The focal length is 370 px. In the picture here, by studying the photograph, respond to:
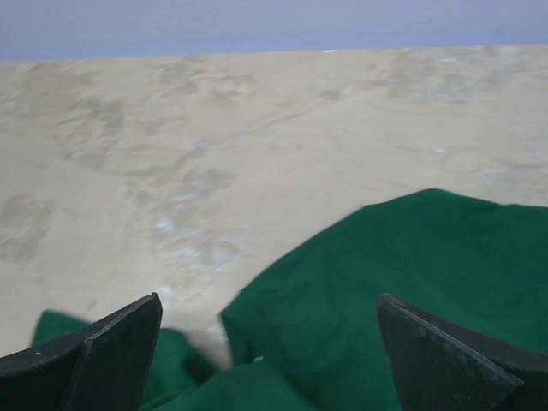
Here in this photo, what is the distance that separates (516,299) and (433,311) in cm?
6.9

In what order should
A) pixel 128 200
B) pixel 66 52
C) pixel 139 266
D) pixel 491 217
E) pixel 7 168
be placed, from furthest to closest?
pixel 66 52, pixel 7 168, pixel 128 200, pixel 139 266, pixel 491 217

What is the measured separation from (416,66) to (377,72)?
46 mm

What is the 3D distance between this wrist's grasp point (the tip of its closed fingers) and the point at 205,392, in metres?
0.11

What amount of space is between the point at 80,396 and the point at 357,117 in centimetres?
38.8

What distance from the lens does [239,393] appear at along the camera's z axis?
0.744ft

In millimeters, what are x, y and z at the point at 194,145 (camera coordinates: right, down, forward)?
(-92, -70, 433)

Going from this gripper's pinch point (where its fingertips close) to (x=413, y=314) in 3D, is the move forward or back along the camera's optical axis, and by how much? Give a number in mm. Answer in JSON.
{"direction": "back", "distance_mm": 35}

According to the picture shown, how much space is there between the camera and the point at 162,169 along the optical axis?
426mm

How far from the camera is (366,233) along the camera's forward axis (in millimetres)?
354

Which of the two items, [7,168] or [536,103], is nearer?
[536,103]

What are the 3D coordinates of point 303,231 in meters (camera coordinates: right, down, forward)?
(0.029, 0.026, 0.370)

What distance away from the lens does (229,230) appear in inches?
15.06

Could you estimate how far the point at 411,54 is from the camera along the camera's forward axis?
1.453ft

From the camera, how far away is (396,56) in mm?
445

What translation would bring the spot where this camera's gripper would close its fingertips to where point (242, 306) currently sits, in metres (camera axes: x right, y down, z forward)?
(-0.026, 0.052, 0.186)

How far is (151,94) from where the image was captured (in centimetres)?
47.6

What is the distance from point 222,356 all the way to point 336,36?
380 millimetres

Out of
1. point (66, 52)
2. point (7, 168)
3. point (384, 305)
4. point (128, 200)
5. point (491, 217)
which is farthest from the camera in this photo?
point (66, 52)

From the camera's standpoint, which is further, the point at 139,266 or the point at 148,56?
the point at 148,56

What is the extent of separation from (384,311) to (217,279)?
25.1 cm

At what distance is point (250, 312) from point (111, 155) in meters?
0.26

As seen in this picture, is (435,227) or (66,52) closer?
(435,227)

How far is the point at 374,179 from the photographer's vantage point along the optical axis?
383 millimetres

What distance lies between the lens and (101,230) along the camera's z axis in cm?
40.5

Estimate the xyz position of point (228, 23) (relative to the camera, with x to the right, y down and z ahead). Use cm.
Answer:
(-5.6, -22.2, 45.4)

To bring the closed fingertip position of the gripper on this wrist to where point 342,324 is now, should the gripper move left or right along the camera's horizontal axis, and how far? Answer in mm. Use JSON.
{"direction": "right", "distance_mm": 61}
